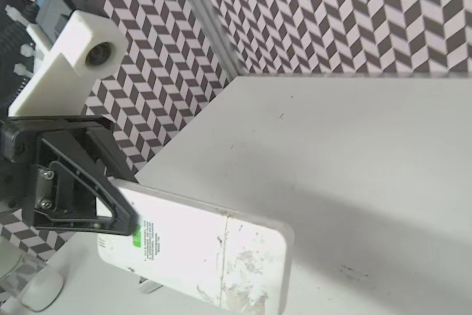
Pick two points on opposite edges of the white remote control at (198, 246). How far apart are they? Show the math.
Actual size ≈ 5.8 cm
Opposite edges: (184, 294), (211, 204)
Size in pixels = √((211 − 184)² + (294 − 204)²) = 94 px
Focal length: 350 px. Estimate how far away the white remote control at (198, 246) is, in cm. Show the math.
Depth = focal length × actual size ÷ size in pixels = 350 × 5.8 ÷ 94 = 21.6 cm
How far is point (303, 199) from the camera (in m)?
0.43
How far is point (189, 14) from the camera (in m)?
0.79
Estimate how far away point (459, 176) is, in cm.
34.7
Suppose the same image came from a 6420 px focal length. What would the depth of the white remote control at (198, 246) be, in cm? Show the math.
Depth = focal length × actual size ÷ size in pixels = 6420 × 5.8 ÷ 94 = 396.1 cm
